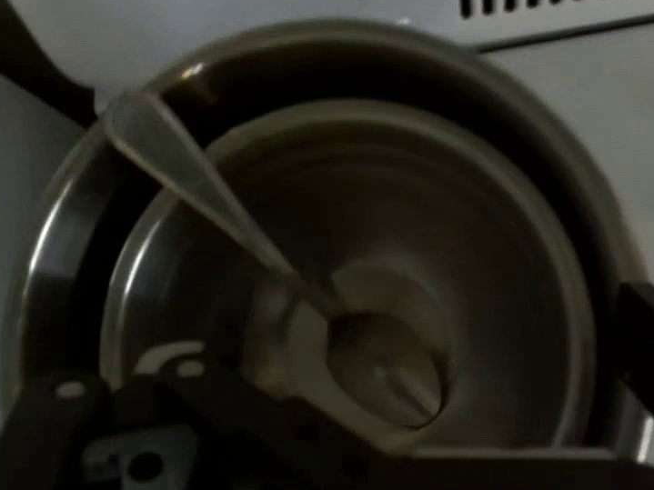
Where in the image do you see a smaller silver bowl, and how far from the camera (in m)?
[425,237], 0.279 m

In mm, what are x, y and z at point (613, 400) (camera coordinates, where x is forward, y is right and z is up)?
(206, 86, -47)

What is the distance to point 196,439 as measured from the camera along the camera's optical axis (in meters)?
0.109

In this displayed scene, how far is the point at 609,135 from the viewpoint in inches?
13.48

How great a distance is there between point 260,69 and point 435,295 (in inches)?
4.85

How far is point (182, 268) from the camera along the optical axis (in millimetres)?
276

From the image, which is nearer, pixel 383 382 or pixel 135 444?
pixel 135 444

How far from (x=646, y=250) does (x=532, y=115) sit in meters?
0.155

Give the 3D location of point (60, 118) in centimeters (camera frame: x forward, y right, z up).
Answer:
(49.6, -20.2, 9.6)

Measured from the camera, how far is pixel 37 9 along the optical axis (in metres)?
0.336

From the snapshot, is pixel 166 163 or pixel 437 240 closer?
pixel 166 163

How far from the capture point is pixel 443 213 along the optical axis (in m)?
0.265

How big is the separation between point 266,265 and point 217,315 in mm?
33

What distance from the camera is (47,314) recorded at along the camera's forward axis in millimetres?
253

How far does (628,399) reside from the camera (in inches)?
7.90

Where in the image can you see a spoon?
[193,180]

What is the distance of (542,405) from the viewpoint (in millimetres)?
242

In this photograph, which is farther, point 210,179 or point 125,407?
point 210,179

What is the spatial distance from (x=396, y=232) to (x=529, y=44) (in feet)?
0.497
